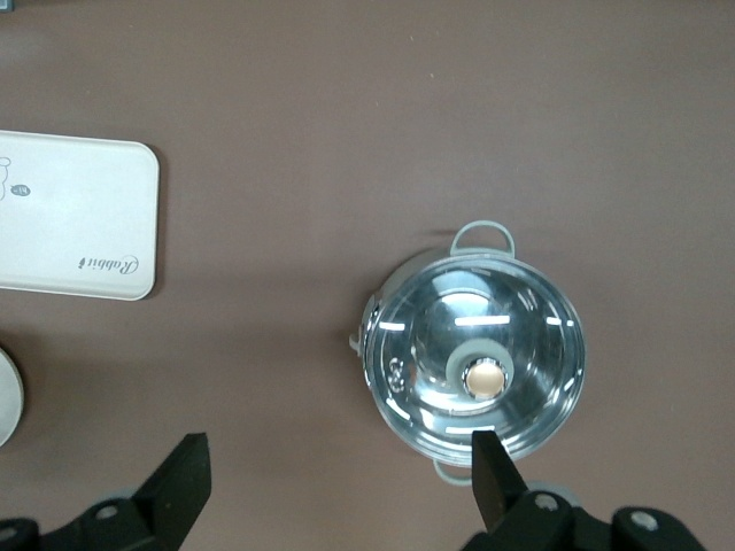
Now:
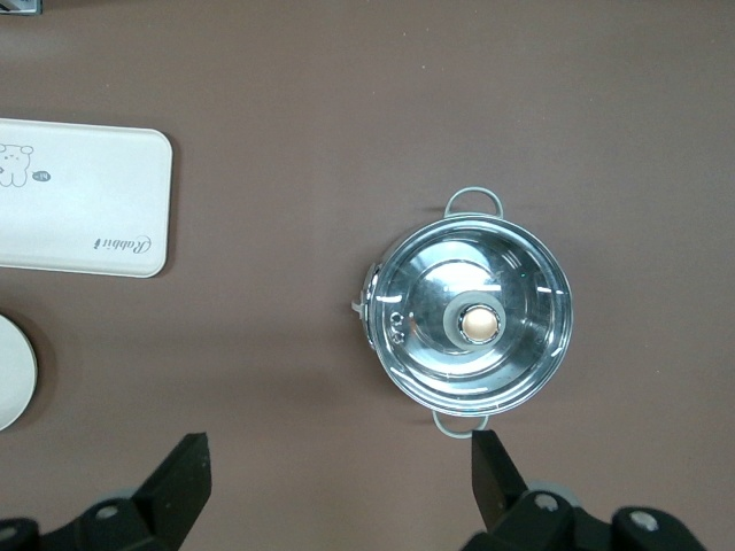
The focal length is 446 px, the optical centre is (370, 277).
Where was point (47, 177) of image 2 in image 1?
[27, 191]
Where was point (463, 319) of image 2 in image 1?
[468, 373]
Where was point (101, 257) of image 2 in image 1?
[87, 278]
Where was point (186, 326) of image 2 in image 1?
[177, 351]
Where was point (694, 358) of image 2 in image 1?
[712, 395]
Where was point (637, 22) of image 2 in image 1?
[674, 27]
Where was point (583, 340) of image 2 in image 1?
[596, 374]
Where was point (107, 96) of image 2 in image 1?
[87, 104]
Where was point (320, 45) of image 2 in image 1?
[319, 49]
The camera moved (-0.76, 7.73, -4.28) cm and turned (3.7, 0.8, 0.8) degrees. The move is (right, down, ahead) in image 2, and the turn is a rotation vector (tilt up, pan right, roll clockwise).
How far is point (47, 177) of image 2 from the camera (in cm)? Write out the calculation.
Match in image 1: (27, 191)
Lens distortion: small
With the camera's turn undone = (27, 191) rotated by (-3.7, -0.8, -0.8) degrees = (20, 225)
Disparity in y = 225 - 177 = 48 px
Pixels from centre = 225 - 277 = -52 px
Depth = (focal length * move down - pixels from centre * move ahead) / disparity = (446 * 7.73 - (-52) * (-4.28)) / 48 = (3447.58 - 222.56) / 48 = 3225.02 / 48 = 67.2 cm
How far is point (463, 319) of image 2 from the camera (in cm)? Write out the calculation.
Match in image 1: (468, 373)
Lens distortion: small
With the camera's turn undone = (468, 373) rotated by (-3.7, -0.8, -0.8) degrees = (465, 402)
Disparity in y = 402 - 319 = 83 px
Pixels from centre = 402 - 277 = 125 px
Depth = (focal length * move down - pixels from centre * move ahead) / disparity = (446 * 7.73 - 125 * (-4.28)) / 83 = (3447.58 - (-535)) / 83 = 3982.58 / 83 = 48.0 cm
